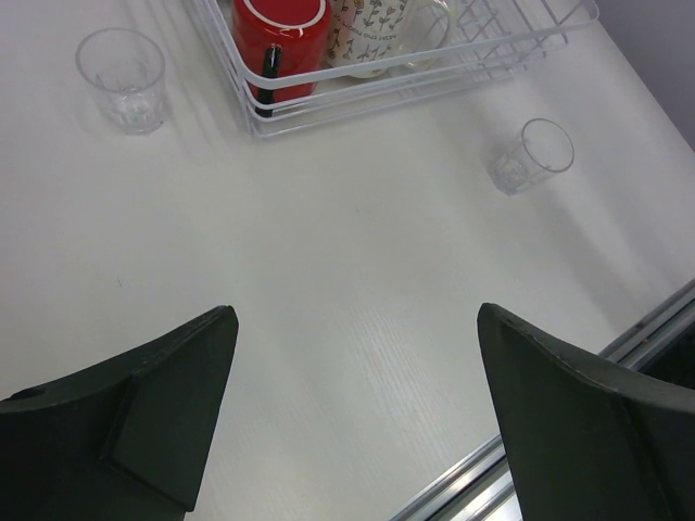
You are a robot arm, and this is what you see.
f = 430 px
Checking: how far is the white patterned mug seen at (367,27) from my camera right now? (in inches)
Roughly 15.4in.
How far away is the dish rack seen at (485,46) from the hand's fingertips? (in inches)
Approximately 15.1in.
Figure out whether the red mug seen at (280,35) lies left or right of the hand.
I'm going with left.
